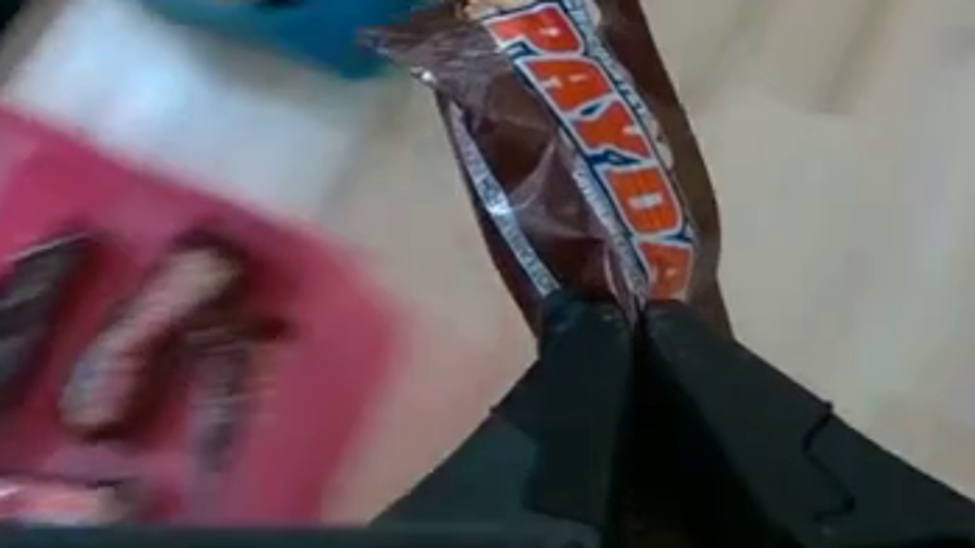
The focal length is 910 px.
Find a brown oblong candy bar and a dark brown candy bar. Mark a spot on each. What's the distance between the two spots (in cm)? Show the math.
Brown oblong candy bar: at (534, 57), depth ≈ 12.0 cm
Dark brown candy bar: at (199, 272), depth ≈ 33.3 cm
Difference across the image ≈ 13.7 cm
Depth difference = 33.3 - 12.0 = 21.3 cm
Distance = sqrt(difference across the image^2 + depth difference^2) = sqrt(13.7^2 + 21.3^2) = 25.3 cm
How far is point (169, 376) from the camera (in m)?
0.344
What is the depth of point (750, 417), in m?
0.074
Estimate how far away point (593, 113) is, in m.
0.116
